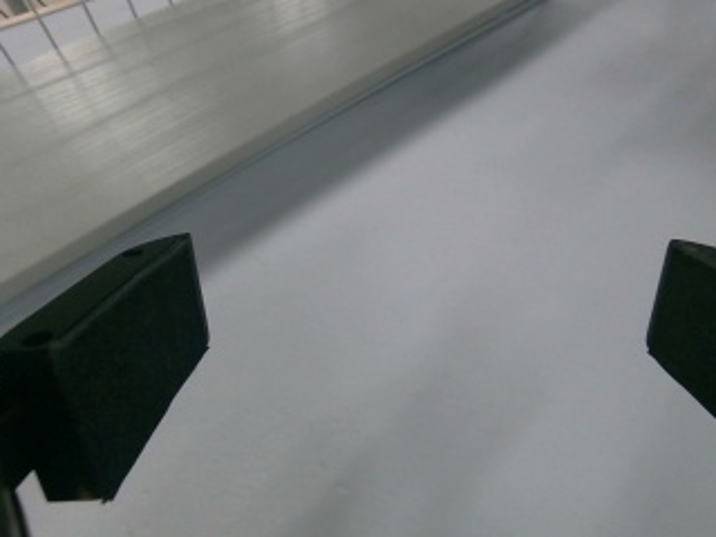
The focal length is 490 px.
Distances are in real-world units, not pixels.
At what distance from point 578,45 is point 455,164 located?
143 millimetres

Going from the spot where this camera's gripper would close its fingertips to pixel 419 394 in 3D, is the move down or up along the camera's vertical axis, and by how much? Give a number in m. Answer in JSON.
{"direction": "down", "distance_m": 0.044}

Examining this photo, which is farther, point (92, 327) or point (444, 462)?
point (444, 462)

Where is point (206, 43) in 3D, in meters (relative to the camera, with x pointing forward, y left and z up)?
(0.296, 0.089, 0.134)

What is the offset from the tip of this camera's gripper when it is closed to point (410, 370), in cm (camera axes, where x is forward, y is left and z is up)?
(7.1, -0.2, -3.6)

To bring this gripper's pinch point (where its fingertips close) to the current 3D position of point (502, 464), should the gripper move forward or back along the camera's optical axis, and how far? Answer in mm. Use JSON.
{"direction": "forward", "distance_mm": 49}

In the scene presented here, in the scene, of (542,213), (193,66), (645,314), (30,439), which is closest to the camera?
(30,439)

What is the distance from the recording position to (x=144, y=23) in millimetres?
313

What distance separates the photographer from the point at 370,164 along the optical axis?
0.248 m

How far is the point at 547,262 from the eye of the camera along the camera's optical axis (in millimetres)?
206

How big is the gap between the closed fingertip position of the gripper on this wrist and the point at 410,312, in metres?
0.087

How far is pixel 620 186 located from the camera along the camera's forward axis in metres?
0.231

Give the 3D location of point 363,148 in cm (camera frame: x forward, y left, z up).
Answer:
(25.5, -0.3, 6.3)

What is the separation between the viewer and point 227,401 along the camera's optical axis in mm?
178

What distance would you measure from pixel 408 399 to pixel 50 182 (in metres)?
0.187

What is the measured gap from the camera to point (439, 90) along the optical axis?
0.281 m

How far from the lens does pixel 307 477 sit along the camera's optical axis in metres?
0.161

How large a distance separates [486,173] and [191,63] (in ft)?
0.586

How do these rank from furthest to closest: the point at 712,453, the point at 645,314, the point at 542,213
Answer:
the point at 542,213
the point at 645,314
the point at 712,453

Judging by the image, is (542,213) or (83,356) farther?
(542,213)

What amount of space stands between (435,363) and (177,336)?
0.379 feet

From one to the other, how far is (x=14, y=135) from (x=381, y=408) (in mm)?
226

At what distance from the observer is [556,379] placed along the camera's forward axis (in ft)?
0.577

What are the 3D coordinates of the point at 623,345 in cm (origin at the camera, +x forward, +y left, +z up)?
(18.2, -10.4, -3.0)

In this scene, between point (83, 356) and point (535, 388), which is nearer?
point (83, 356)

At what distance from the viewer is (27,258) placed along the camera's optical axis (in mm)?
204

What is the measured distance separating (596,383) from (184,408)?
150 millimetres
